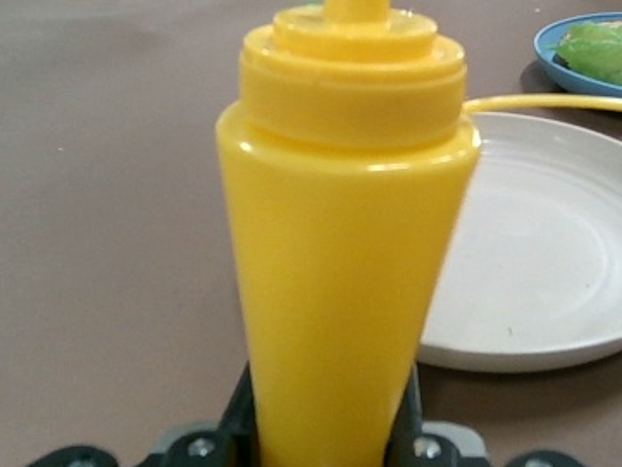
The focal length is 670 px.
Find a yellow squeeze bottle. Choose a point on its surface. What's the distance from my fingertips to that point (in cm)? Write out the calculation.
Where the fingertips would meet: pixel (334, 398), depth ≈ 16.4 cm
Yellow squeeze bottle: pixel (348, 145), depth ≈ 8.2 cm
Ahead = object depth - fingertip depth = 8.2 - 16.4 = -8.2 cm
Right of the fingertips ≈ 0.7 cm
Down from the fingertips ≈ -6.1 cm
Total distance = √(ahead² + right² + down²) = √((-8.2)² + 0.7² + (-6.1)²) = 10.2 cm
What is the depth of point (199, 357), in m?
0.255
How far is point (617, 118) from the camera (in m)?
0.443
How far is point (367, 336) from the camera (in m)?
0.095
